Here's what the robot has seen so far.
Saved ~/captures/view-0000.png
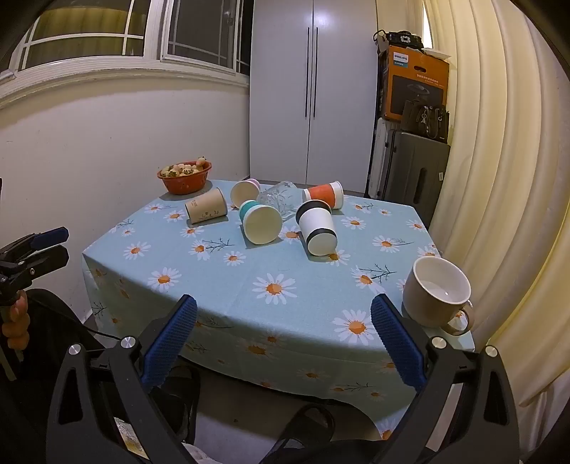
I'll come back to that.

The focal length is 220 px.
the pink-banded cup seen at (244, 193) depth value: 0.522 m
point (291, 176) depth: 1.811 m
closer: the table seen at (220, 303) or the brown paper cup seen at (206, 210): the table
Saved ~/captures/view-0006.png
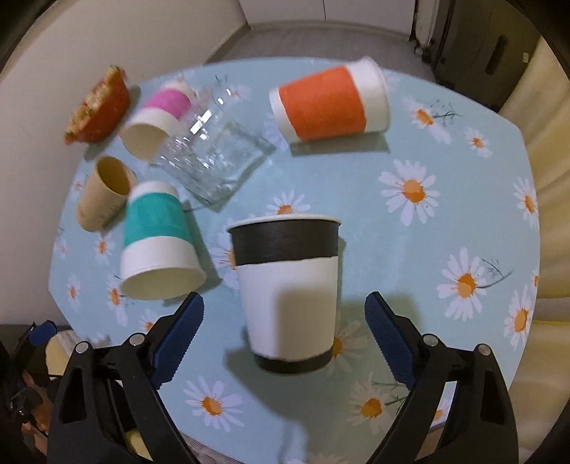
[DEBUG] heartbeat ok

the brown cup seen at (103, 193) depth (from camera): 0.184 m
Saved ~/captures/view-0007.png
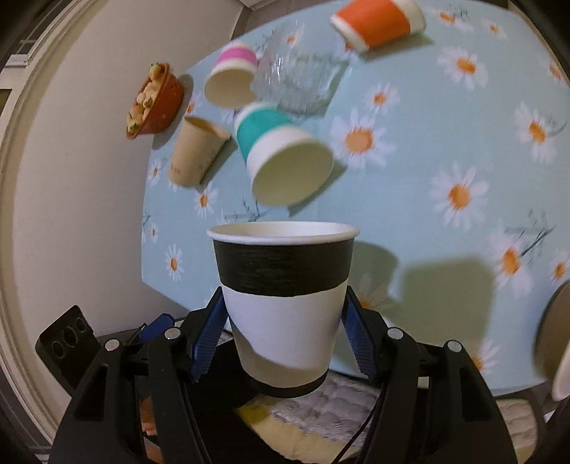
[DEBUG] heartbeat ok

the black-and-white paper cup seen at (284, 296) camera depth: 0.081 m
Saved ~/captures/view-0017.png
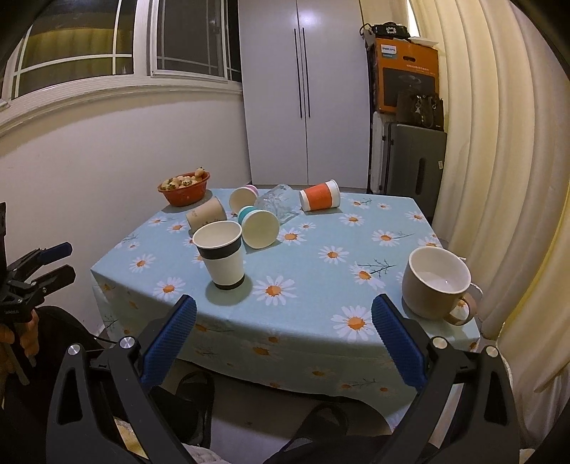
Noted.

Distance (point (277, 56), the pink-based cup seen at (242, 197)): 1.505 m
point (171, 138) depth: 0.942 m
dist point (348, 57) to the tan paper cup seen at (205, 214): 1.596 m
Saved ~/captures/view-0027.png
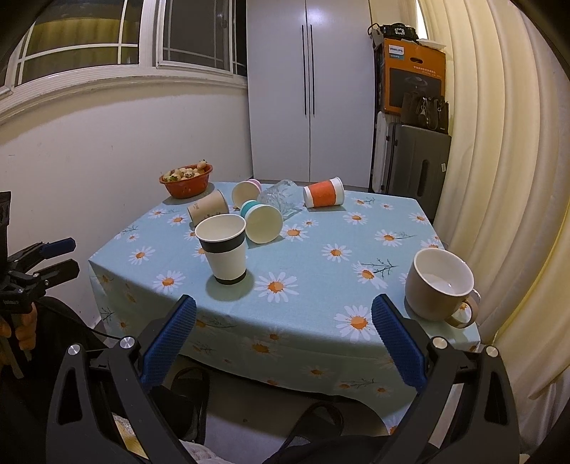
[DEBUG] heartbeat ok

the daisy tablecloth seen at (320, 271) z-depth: 0.351 m
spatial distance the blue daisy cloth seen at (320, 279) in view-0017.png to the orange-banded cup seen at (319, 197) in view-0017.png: 0.242 m
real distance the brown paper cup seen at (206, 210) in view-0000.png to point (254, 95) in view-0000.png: 1.508 m
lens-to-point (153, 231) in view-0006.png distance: 0.142 m
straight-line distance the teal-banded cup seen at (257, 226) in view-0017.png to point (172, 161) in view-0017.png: 0.868 m
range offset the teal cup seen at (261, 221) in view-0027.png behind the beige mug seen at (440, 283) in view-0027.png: 0.130 m
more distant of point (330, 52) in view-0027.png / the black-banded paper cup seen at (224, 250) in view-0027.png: point (330, 52) in view-0027.png
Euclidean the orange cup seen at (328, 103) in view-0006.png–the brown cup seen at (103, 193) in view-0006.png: 0.247 m
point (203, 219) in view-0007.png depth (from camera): 0.296 m
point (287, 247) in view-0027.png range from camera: 0.408 m
